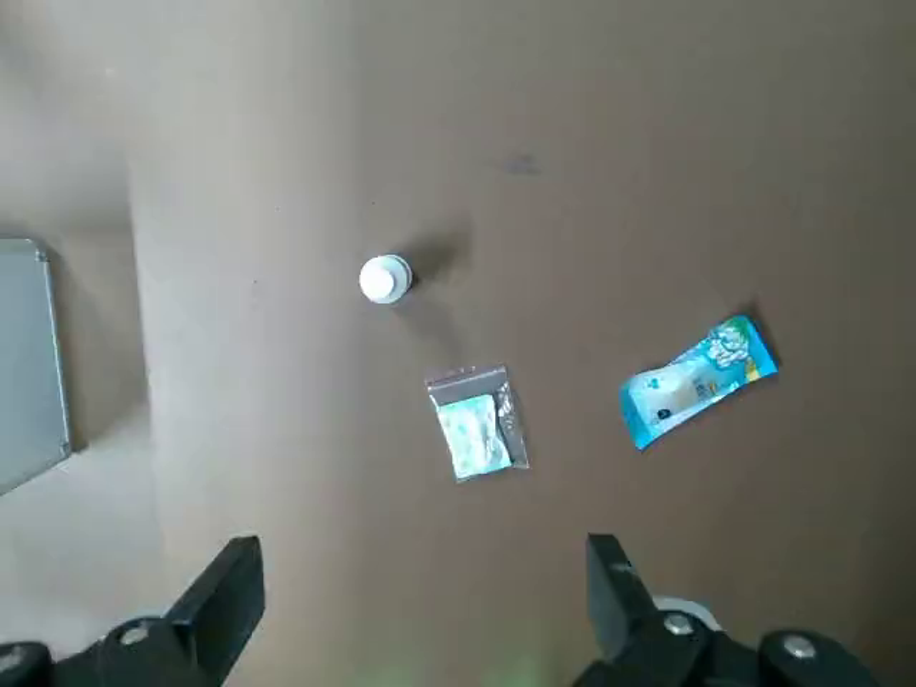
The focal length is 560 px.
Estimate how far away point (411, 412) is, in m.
0.624
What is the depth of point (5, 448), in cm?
53.2
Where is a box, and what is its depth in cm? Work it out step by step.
Pixel: (29, 365)
Opposite edges: (36, 239), (36, 475)
Apparent size = 475 - 239 = 236 px
Real size ≈ 24.8 cm
Distance = focal length * real size / apparent size = 560 * 24.8 / 236 = 58.8 cm
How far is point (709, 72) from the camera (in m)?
0.554
